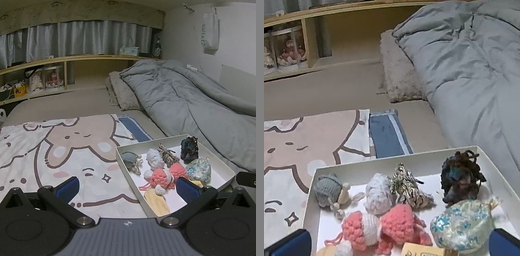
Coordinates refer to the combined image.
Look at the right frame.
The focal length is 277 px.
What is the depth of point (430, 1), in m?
1.120
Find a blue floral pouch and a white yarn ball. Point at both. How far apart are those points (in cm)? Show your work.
Blue floral pouch: at (457, 226), depth ≈ 37.3 cm
White yarn ball: at (378, 197), depth ≈ 42.8 cm
Difference in the image plane ≈ 12.0 cm
Depth difference = 42.8 - 37.3 = 5.5 cm
Straight-line distance = √(difference in the image plane² + depth difference²) = √(12.0² + 5.5²) = 13.2 cm
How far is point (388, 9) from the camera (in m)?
1.327
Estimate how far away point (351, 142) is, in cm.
64.4
